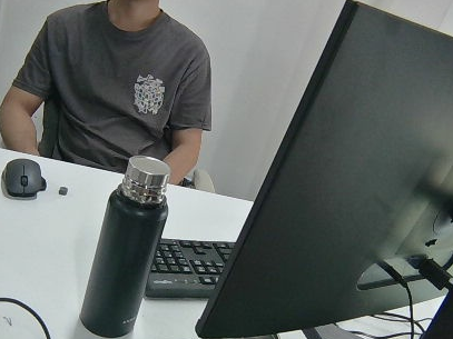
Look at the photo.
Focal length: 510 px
Please tell me how long the black bottle located at 136,212 is.

The maximum extent of the black bottle located at 136,212 is roughly 228 mm.

Of the two, the black bottle located at 136,212 and the keyboard located at 188,266, which is closest to the camera?

Comparing how far the black bottle located at 136,212 and the keyboard located at 188,266 are from the camera, the nearer is the black bottle.

Find the true width of the black bottle located at 136,212.

The black bottle located at 136,212 measures 66 mm across.

